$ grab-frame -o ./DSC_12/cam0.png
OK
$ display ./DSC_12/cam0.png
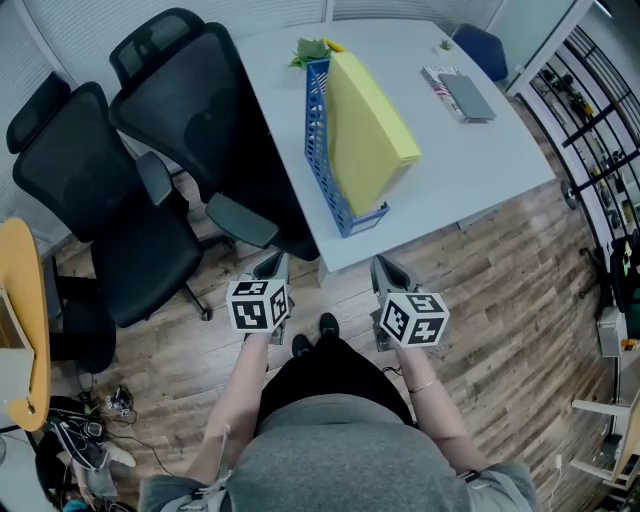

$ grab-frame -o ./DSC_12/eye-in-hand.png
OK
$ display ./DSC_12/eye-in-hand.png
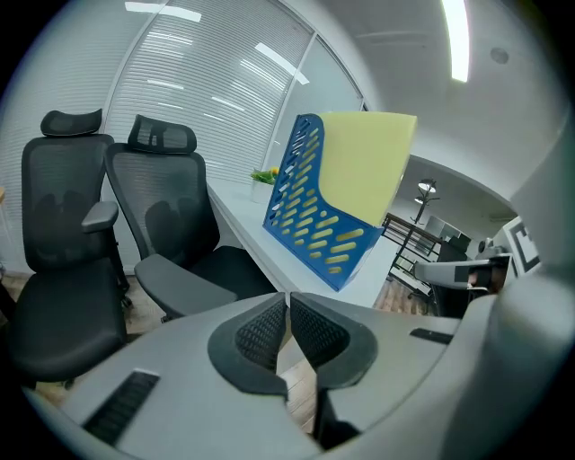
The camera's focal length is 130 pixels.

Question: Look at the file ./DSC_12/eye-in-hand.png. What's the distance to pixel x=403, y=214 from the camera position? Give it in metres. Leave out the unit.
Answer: 2.189

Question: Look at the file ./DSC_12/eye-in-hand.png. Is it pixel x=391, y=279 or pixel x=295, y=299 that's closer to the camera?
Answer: pixel x=295, y=299

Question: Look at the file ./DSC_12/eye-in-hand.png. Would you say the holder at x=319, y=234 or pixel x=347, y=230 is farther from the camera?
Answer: holder at x=319, y=234

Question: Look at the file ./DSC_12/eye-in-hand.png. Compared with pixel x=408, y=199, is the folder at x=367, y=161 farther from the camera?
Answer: no

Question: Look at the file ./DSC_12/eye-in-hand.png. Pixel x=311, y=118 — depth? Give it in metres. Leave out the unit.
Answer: 0.237

